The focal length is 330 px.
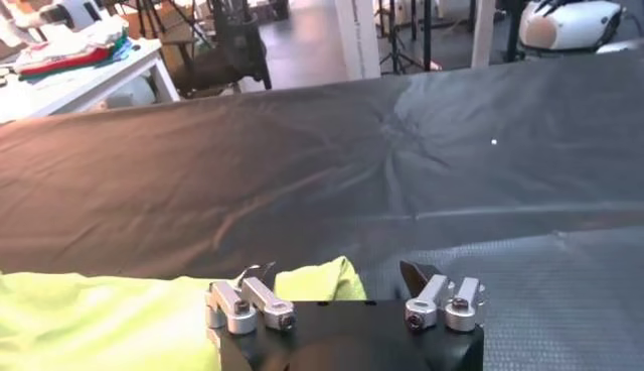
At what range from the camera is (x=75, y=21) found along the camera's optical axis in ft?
7.775

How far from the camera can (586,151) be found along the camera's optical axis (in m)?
0.309

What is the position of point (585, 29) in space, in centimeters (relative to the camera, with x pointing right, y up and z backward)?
(165.8, 102.1, -208.0)

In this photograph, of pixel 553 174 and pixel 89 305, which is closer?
pixel 89 305

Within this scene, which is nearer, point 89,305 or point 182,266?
point 89,305

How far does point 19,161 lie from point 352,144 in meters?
0.549

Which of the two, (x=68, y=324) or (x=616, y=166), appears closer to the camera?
(x=68, y=324)

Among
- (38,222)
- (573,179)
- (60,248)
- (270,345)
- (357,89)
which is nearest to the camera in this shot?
(270,345)

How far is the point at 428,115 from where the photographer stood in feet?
1.338

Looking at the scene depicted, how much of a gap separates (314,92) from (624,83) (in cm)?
39.2

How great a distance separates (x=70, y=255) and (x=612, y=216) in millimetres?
488

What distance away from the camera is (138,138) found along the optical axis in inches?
20.30

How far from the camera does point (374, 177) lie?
337mm

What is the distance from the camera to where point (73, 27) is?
2383mm

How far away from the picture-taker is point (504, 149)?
0.332m

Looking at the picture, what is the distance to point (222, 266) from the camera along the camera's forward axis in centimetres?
28.5

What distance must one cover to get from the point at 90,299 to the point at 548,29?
2763mm

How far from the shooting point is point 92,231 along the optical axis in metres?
0.359

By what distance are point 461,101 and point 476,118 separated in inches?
1.85

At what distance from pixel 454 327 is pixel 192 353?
161 millimetres

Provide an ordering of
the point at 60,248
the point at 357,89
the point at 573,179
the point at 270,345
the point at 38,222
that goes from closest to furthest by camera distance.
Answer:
the point at 270,345
the point at 573,179
the point at 60,248
the point at 38,222
the point at 357,89

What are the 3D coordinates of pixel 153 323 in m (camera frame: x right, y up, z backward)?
(-0.120, -0.092, -0.231)

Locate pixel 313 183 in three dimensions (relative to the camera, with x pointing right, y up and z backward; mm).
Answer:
(-11, 8, -348)
